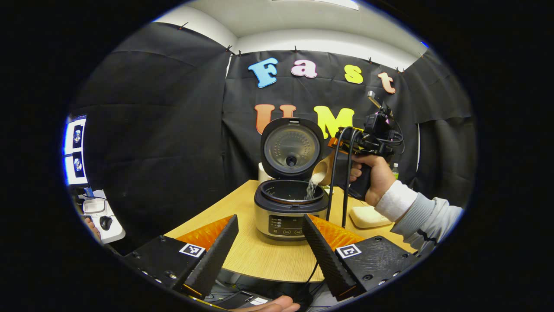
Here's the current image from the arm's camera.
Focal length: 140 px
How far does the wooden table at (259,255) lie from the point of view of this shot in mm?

271 mm

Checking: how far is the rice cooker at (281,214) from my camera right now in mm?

311 mm

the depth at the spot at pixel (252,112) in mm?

1029 mm

